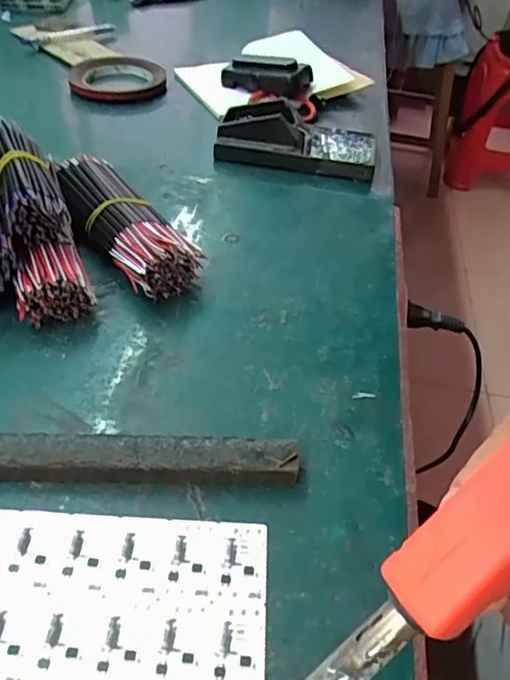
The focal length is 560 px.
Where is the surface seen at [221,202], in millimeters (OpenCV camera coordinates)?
(-31, -127, 523)

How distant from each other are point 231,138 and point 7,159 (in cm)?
24.1

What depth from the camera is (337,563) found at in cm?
28.6

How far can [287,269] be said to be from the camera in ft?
1.493

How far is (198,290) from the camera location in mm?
435

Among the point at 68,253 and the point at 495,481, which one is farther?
the point at 68,253

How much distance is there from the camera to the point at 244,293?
43.3cm

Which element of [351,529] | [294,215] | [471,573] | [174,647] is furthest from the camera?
[294,215]

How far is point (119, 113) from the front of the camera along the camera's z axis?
27.11 inches

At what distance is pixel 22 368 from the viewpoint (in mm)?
371

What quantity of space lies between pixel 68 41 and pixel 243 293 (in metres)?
0.628

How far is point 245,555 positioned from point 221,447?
0.190ft

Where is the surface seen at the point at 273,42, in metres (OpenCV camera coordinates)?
(0.026, -0.419, 0.795)

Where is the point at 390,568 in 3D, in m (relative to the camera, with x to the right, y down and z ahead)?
(0.045, 0.076, 0.186)

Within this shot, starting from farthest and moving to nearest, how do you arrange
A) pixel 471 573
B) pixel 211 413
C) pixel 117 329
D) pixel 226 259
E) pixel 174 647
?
pixel 226 259, pixel 117 329, pixel 211 413, pixel 174 647, pixel 471 573

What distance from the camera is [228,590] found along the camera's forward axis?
274 millimetres

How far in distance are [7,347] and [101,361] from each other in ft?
0.220

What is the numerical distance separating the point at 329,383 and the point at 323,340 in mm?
39

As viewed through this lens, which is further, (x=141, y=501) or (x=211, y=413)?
(x=211, y=413)

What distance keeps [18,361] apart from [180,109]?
0.425 metres

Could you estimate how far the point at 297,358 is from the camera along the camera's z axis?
383 millimetres

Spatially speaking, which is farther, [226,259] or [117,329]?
[226,259]

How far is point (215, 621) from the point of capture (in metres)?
0.264
